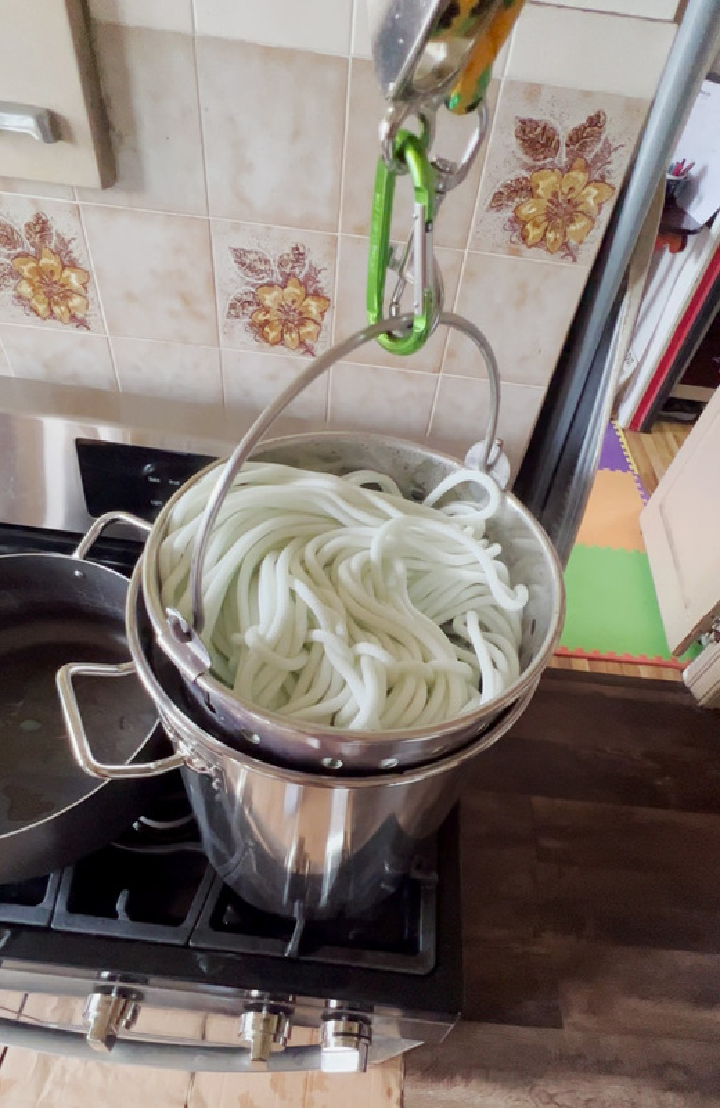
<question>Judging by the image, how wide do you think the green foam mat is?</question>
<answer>26.5 centimeters</answer>
